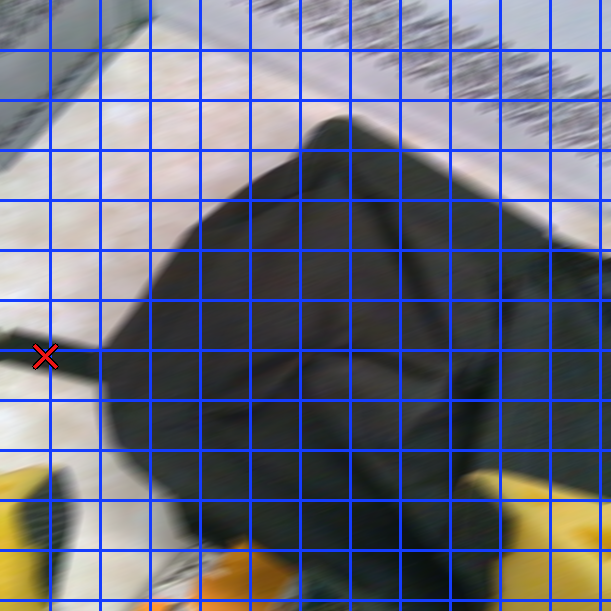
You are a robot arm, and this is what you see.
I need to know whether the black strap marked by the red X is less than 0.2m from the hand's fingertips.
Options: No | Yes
No
